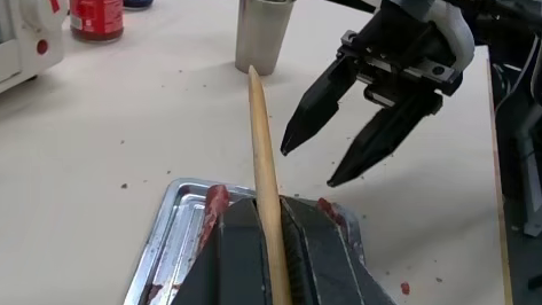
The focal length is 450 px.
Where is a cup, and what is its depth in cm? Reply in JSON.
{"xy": [264, 15], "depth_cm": 46.8}
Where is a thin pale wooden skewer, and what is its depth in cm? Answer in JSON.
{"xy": [289, 0], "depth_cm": 46.9}
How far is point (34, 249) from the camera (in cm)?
28.7
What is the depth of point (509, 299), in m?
0.320
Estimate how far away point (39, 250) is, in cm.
28.7
